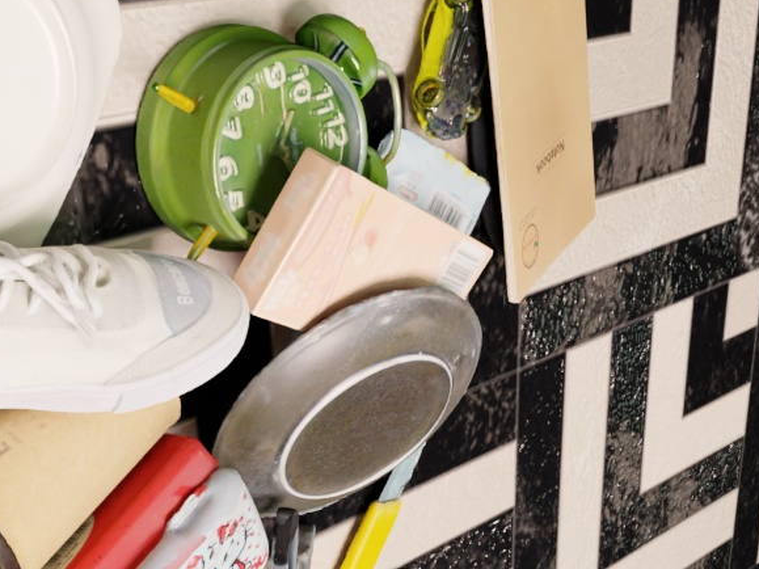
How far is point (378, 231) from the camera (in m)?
0.627
